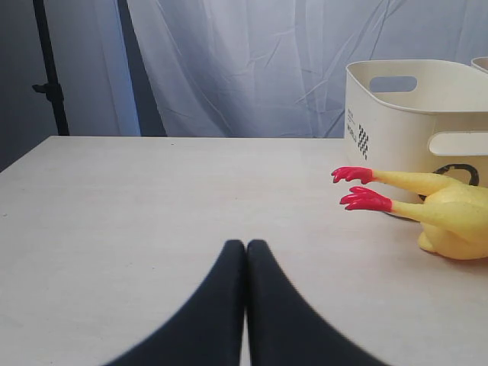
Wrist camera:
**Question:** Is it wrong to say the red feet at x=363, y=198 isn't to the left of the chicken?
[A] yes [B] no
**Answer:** A

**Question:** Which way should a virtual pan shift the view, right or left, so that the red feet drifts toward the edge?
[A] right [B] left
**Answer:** B

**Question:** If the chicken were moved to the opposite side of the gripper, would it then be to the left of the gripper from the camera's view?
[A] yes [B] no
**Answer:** A

